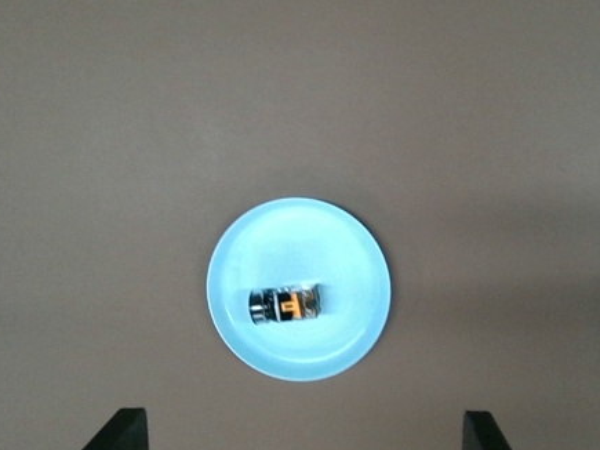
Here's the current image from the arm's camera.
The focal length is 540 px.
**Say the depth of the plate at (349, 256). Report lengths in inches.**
21.1 in

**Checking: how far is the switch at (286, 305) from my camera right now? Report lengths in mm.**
519 mm

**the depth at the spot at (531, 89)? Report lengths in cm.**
50.3 cm

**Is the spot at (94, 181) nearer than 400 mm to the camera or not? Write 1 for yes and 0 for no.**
0

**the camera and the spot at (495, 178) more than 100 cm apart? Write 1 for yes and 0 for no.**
0

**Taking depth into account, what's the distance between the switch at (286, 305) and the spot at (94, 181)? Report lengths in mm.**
244 mm

